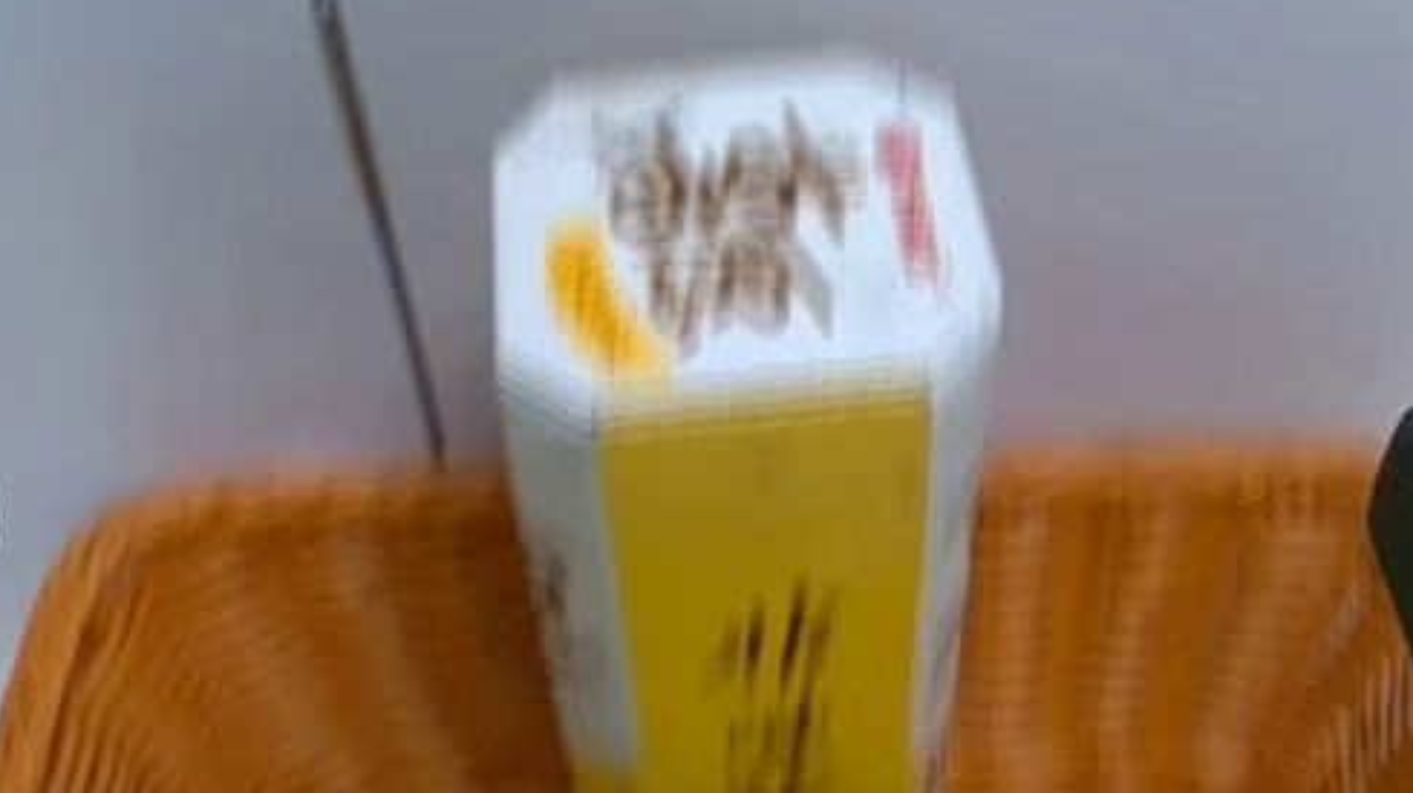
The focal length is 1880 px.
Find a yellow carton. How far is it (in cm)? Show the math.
Pixel: (748, 263)
Endpoints: (538, 588), (964, 569)
Apparent size = sqrt((964 - 538)**2 + (588 - 569)**2) = 426 px
Actual size ~ 5.7 cm
Distance = focal length * actual size / apparent size = 1880 * 5.7 / 426 = 25.2 cm
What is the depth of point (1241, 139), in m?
0.33
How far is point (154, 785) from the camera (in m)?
0.40
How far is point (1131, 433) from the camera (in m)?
0.39
